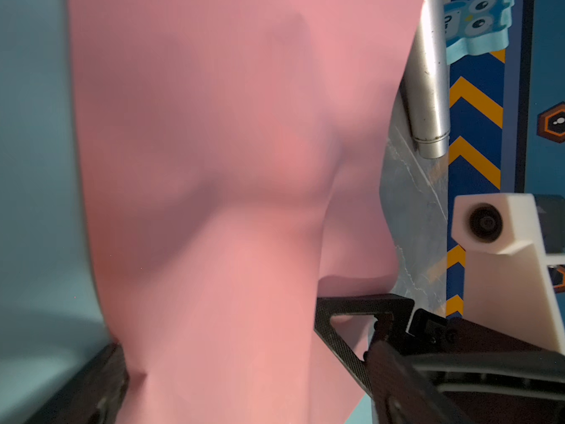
Prompt: how far is the pink paper at (240, 57) off the gripper line vertically in the hand cam
[A] 8.5 cm down
[B] 8.5 cm up
Response: [B] 8.5 cm up

Prompt: What is the current distance between the fingertips and the small blue owl block at (478, 20)?
[A] 29.9 cm
[B] 20.2 cm
Response: [A] 29.9 cm

Prompt: How far should the end effector advance along its axis to be level with the pink paper at (240, 57)?
[A] 5.6 cm
[B] 11.6 cm
[C] 50.0 cm
[D] 24.1 cm
Response: [A] 5.6 cm

Prompt: Exercise: find the lateral displacement from the fingertips to the pink paper at (240, 57).
Response: 0.4 cm to the left

